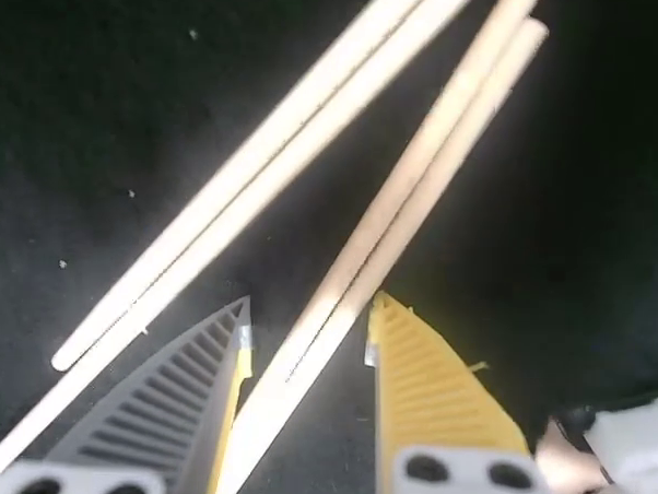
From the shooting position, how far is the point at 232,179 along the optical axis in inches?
4.63

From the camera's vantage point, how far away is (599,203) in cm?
12.1

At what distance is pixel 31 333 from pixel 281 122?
9.5 centimetres

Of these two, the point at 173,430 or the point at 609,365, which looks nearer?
the point at 173,430

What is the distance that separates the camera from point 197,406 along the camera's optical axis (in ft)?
0.297

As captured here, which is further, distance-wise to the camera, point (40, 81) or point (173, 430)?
point (40, 81)

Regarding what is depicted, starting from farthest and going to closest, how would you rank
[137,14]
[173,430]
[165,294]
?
[165,294], [137,14], [173,430]

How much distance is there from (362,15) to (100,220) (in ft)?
0.264

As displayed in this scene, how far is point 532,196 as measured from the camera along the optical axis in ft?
0.396

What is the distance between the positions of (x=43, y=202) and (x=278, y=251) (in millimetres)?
61

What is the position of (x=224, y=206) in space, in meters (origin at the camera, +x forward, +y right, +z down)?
(0.120, -0.025, -0.010)

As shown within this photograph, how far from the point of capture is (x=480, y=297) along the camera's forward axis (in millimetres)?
132

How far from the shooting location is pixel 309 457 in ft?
0.511

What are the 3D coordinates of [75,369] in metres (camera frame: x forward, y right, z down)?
(0.139, -0.072, 0.035)

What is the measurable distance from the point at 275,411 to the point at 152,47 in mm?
100

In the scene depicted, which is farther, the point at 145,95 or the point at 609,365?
the point at 609,365

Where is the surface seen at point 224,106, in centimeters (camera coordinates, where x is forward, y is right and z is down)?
(11.3, -2.4, -3.2)

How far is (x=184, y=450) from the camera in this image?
80 mm

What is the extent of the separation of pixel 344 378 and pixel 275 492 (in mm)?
50

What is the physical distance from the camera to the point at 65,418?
15.1 cm

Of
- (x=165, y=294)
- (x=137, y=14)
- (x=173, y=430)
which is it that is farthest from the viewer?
(x=165, y=294)

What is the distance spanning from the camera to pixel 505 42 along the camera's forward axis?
0.106 m
